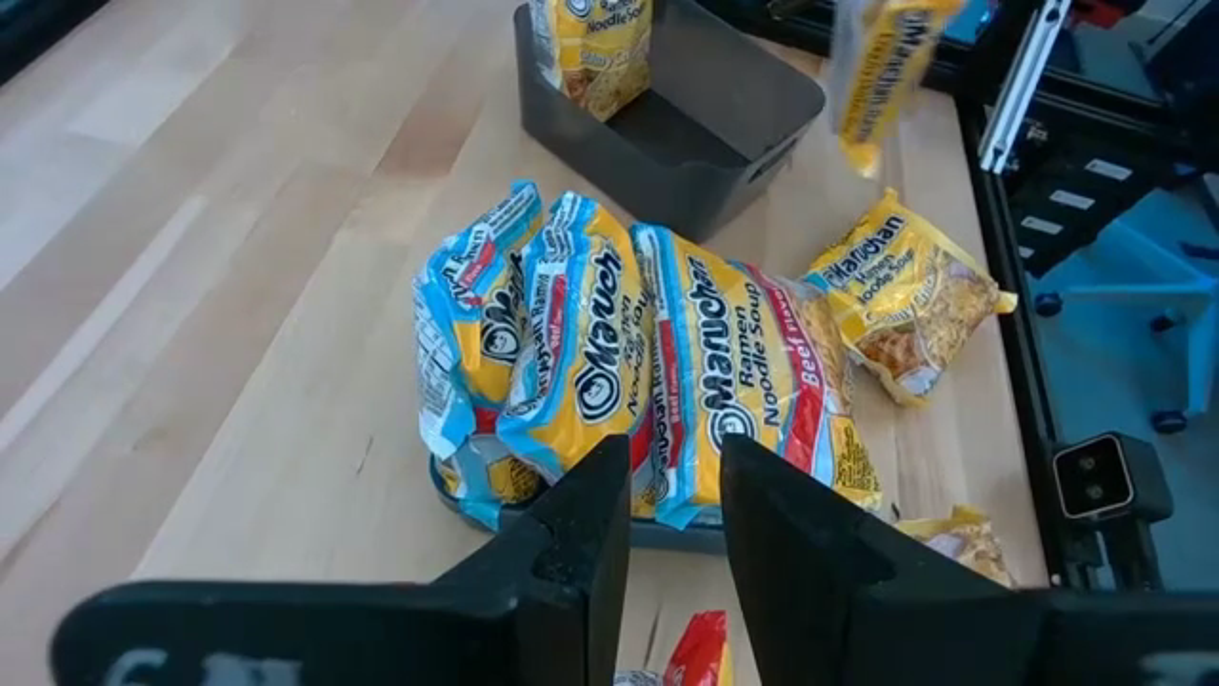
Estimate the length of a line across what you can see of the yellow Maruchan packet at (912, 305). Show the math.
Physical span ~ 10.4 cm
Edges: (844, 239), (957, 349)
Span in the image = sqrt((957 - 844)**2 + (349 - 239)**2) = 158 px
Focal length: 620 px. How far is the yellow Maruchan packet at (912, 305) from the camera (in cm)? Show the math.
Distance from the camera = focal length * physical span / span in the image = 620 * 10.4 / 158 = 40.8 cm
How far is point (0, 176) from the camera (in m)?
0.367
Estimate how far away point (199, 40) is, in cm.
46.0
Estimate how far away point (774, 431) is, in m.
0.244
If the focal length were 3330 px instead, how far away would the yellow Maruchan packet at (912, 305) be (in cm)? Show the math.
Distance from the camera = focal length * physical span / span in the image = 3330 * 10.4 / 158 = 219.2 cm
